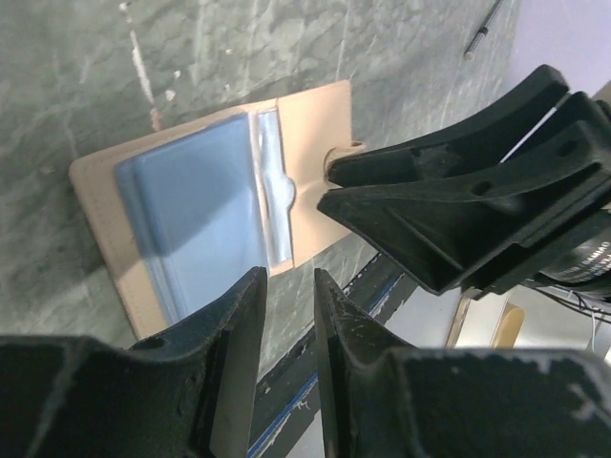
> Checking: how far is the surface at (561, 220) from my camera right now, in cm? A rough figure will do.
Depth: 15 cm.
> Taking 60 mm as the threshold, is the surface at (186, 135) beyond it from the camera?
Yes
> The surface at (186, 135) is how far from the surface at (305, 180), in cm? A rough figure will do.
Looks like 8 cm.
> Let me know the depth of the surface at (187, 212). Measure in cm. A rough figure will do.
About 16 cm.
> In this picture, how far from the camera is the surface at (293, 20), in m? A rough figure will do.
Somewhere near 0.19 m.
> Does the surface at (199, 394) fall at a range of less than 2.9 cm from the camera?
No
